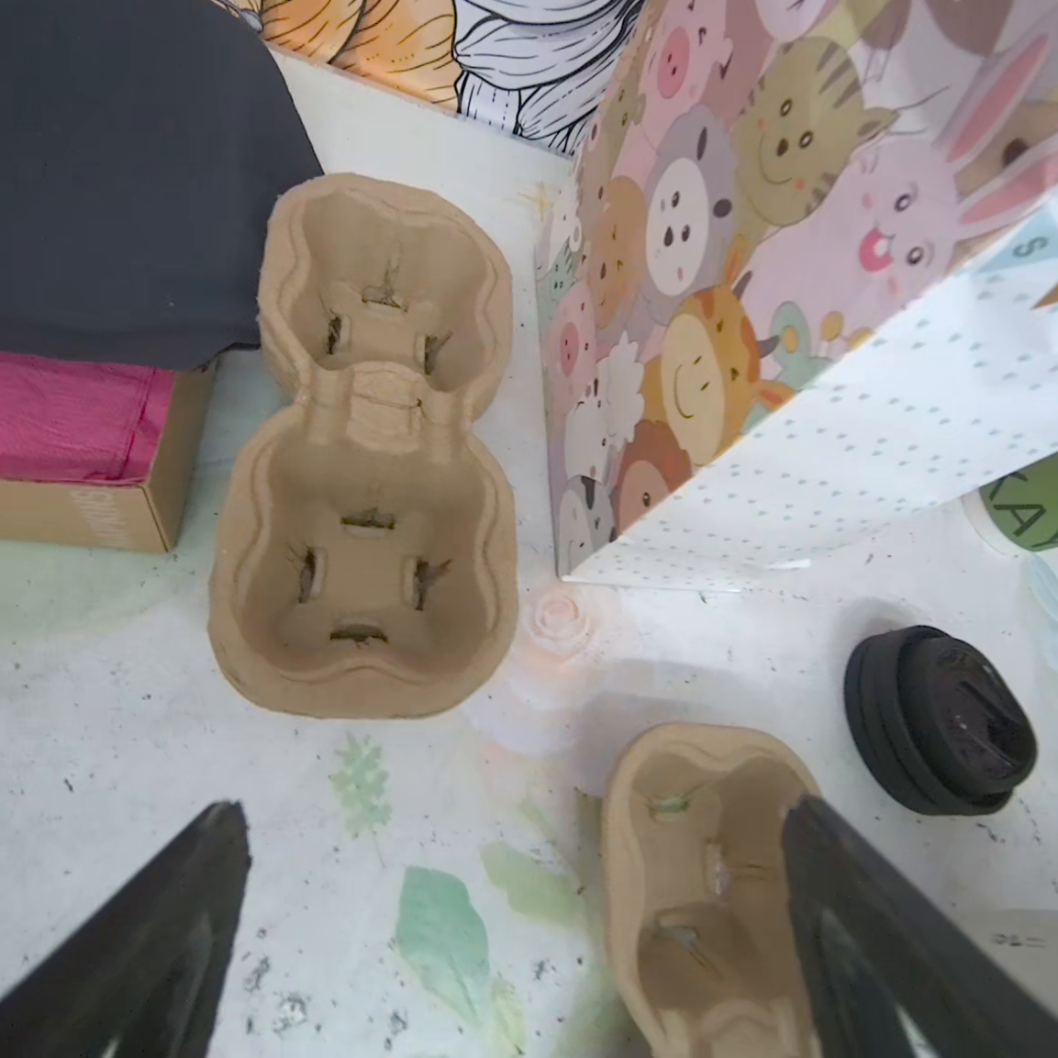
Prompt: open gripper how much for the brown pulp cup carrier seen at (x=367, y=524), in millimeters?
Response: Roughly 90mm.

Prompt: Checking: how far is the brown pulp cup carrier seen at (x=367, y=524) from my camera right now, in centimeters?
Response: It's roughly 25.9cm from the lens.

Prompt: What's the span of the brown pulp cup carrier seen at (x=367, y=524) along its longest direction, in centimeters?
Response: It comes to about 21.4cm.

